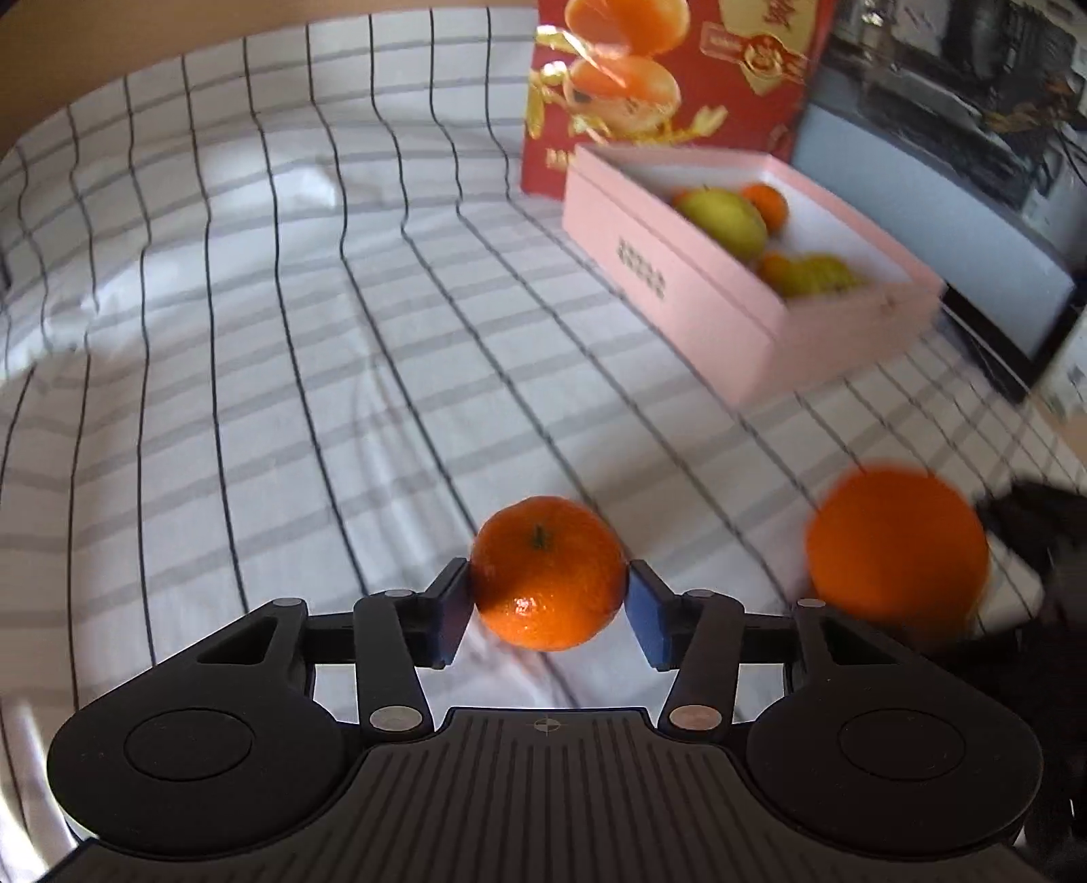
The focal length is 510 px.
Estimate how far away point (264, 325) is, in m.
0.260
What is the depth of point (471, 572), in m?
0.134
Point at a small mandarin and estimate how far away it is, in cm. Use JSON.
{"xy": [546, 572], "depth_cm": 12.5}
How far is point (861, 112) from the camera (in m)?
0.367
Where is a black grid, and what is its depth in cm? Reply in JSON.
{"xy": [270, 339], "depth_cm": 25.2}
